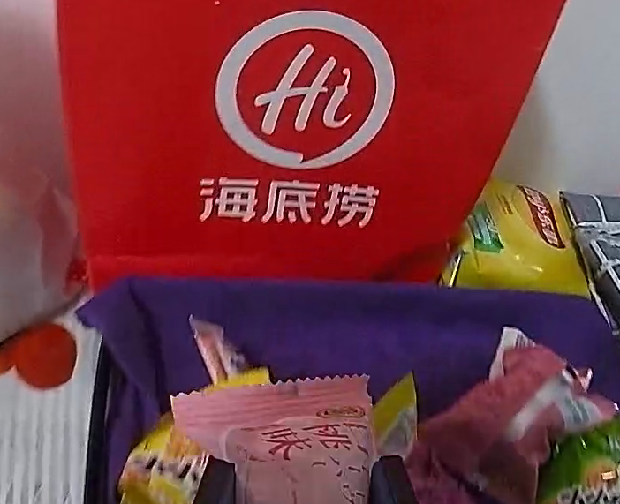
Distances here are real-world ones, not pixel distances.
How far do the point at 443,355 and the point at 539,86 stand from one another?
245 mm

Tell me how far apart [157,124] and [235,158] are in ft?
0.140

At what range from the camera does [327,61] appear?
0.238m

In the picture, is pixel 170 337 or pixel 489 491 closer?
pixel 489 491

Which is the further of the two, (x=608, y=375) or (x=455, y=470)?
(x=608, y=375)

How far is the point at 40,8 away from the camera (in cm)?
28.6

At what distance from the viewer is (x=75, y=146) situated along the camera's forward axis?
24.2 centimetres

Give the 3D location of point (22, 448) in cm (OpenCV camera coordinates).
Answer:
(-15.4, 10.0, 24.5)

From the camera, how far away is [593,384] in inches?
12.71

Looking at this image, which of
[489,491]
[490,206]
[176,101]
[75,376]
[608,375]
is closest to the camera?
[176,101]

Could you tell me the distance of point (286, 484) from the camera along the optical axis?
0.115 meters

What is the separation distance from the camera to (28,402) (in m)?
0.267

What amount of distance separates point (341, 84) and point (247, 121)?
47 millimetres

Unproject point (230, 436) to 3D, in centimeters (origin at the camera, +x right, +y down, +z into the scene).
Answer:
(-1.9, 4.4, 12.4)

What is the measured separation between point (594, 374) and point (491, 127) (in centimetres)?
18.4

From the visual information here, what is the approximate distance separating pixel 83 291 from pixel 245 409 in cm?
24.8

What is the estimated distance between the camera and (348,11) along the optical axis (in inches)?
8.71

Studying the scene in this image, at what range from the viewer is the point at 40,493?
0.752 ft

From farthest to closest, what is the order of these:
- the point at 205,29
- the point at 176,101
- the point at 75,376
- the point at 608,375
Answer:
the point at 608,375 → the point at 75,376 → the point at 176,101 → the point at 205,29

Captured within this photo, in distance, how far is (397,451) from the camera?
0.213 metres

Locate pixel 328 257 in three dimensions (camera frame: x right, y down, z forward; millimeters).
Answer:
(11, 3, 319)

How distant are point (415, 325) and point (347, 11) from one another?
19.9cm

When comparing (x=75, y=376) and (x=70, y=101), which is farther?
(x=75, y=376)
